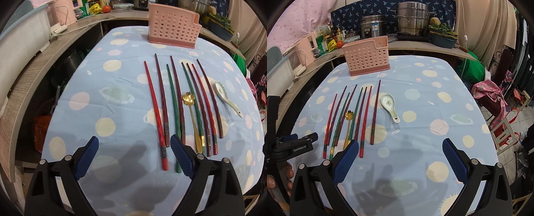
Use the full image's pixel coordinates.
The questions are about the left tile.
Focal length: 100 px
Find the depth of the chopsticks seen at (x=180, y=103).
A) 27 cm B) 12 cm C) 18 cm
C) 18 cm

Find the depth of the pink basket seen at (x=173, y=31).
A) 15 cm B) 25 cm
B) 25 cm

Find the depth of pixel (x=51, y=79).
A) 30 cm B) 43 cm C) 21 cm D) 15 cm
B) 43 cm

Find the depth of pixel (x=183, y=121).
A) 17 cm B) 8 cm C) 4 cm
A) 17 cm

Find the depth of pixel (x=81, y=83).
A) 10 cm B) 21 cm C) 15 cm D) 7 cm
B) 21 cm

